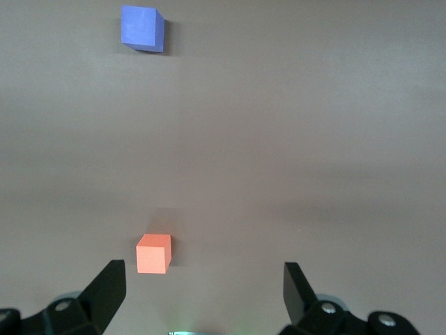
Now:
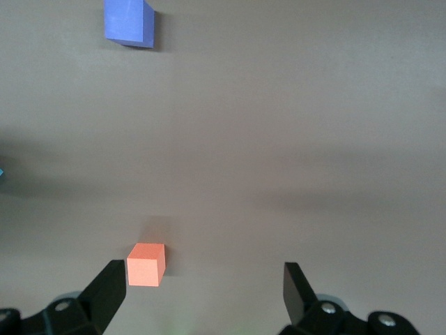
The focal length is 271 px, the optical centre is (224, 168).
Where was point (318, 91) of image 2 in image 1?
[312, 91]
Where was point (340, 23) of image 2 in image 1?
[330, 30]
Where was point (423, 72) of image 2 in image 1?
[406, 74]
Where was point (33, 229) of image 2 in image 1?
[47, 221]
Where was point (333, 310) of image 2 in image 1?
on the gripper
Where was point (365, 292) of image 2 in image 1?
[360, 281]
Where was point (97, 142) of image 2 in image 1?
[110, 138]
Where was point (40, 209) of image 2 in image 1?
[55, 202]
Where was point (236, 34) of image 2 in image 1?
[237, 40]
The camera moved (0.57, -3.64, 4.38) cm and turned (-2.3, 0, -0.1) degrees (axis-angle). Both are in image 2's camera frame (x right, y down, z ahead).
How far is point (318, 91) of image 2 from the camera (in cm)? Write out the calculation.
Same point in image 1: (312, 91)
Lens distortion: small
Without the rotation = (312, 91) rotated by (2.3, 0, 0.1) degrees = (313, 79)
Parallax in y = 79 - 91 = -12 px
Pixels from centre = 79 - 168 = -89 px
Depth = (focal length · move down - pixels from centre · move ahead) / parallax = (271 · (-3.64) - (-89) · 4.38) / (-12) = (-986.44 - (-389.82)) / (-12) = -596.62 / (-12) = 49.7 cm
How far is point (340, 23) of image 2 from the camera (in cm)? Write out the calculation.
Same point in image 1: (330, 30)
Lens distortion: small
Without the rotation = (330, 30) rotated by (2.3, 0, 0.1) degrees = (333, 16)
Parallax in x = 333 - 340 = -7 px, too small to triangulate
Depth by eye ≈ 45.7 cm
